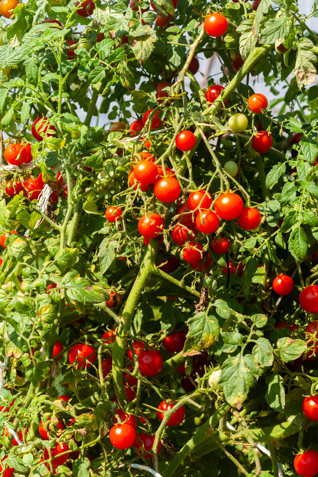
Give me the longest visible dimension of the green leaf at [238, 378]. (Unit: mm)
Around 51 mm.

teleop here, will the ripe red tomato at [229, 206] fit between the pads at 13 mm open? (Y/N)
N.

The green leaf at [238, 378] — depth, in mm?
Around 645 mm.

Can the hand, opened 15 mm, get around the green leaf at [238, 378]? (Y/N)
N.

